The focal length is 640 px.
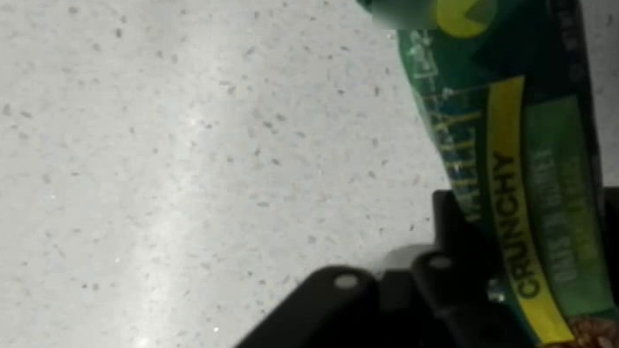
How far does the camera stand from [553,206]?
0.440 feet

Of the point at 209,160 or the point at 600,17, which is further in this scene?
the point at 209,160

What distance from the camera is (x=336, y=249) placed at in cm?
24.3

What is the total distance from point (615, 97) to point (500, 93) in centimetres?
10.2

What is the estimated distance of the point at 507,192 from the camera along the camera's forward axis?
134 millimetres

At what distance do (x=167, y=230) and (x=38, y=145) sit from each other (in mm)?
53

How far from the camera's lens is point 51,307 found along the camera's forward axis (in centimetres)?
27.2

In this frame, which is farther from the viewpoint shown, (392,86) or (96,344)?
(96,344)

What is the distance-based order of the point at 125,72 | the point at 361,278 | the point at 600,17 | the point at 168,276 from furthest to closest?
the point at 168,276, the point at 125,72, the point at 600,17, the point at 361,278

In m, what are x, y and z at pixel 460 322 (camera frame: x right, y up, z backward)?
(0.024, -0.023, -0.098)

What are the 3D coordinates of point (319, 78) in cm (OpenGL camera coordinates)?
(0.4, 3.3, -22.0)

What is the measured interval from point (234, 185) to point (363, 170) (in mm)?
48

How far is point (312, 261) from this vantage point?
0.246 metres

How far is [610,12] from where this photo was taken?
0.195 metres

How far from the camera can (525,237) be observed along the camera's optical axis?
0.451ft

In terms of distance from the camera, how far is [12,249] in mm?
265

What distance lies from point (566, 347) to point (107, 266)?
18.0 centimetres

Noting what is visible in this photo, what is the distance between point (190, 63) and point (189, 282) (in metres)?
0.086

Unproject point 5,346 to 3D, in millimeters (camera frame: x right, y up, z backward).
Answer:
(-120, -70, -283)

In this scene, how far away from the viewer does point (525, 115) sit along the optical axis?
128 millimetres

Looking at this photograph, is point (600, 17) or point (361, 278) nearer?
point (361, 278)

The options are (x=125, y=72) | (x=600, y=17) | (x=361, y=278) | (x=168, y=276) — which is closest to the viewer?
(x=361, y=278)

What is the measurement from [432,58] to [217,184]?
12.9 centimetres
